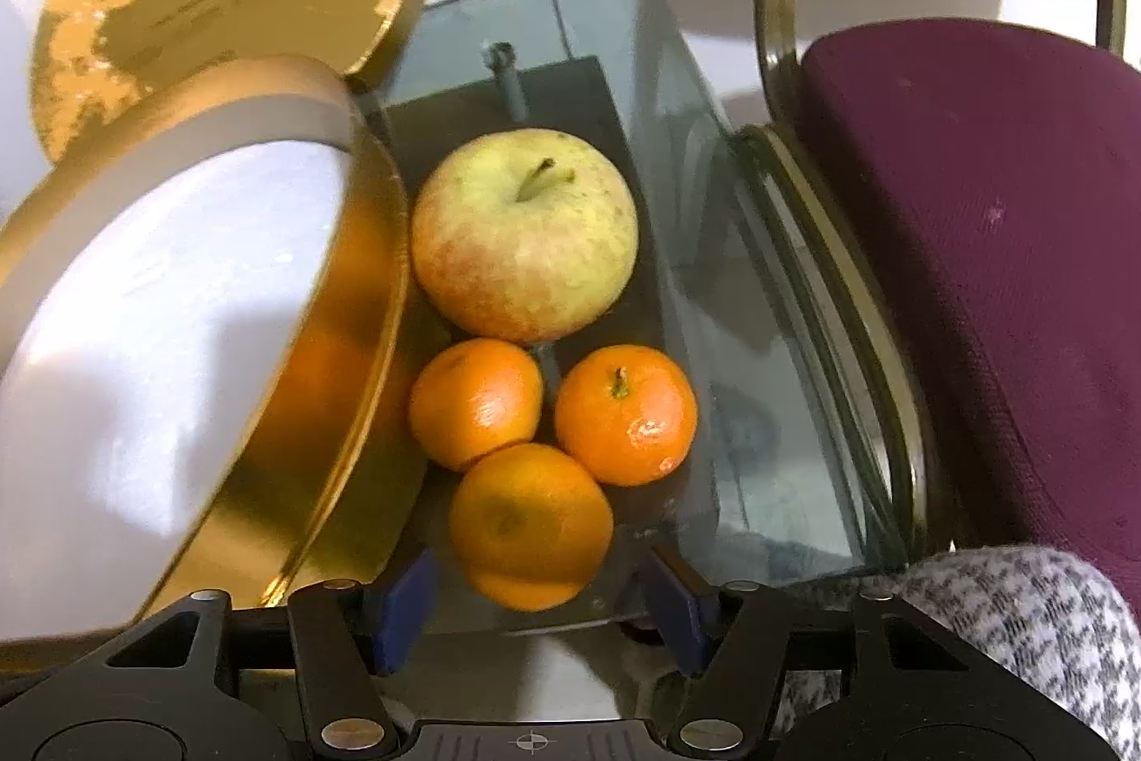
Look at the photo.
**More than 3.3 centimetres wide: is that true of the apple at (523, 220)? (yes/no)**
yes

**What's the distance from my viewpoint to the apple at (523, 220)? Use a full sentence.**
The apple at (523, 220) has a depth from the camera of 0.178 metres.

